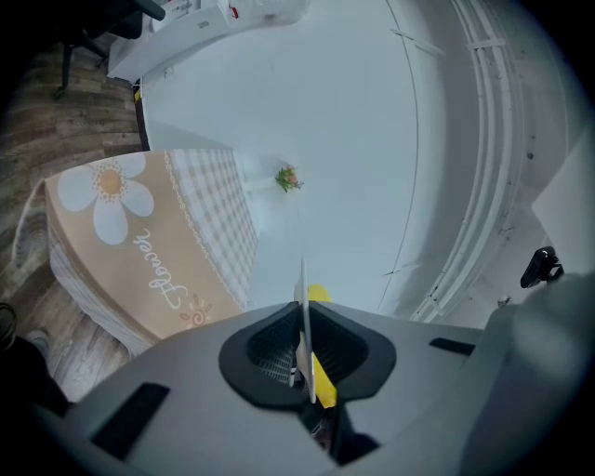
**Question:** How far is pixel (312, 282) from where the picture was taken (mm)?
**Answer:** about 1249 millimetres

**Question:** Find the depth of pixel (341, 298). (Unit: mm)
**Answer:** about 1410 millimetres

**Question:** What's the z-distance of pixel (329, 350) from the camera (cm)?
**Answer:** about 7.4 centimetres

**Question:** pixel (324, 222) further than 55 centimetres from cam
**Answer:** yep

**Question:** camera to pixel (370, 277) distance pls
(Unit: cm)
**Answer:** about 129.1 centimetres

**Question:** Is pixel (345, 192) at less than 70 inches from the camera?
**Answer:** yep

